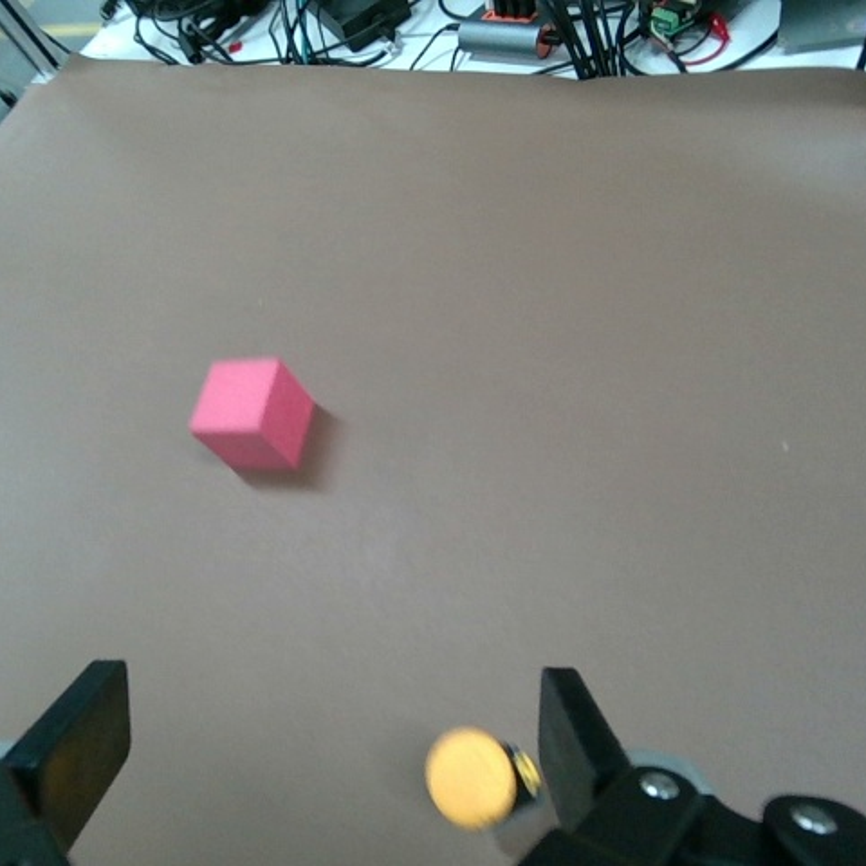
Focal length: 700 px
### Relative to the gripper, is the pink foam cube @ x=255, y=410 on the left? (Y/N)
Y

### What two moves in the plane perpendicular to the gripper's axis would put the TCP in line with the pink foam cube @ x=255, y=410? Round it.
left 0.08 m / up 0.05 m

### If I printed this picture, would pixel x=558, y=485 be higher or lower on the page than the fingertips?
higher

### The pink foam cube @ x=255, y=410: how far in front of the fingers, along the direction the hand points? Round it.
0.32 m

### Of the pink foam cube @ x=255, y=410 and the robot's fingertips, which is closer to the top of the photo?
the pink foam cube @ x=255, y=410

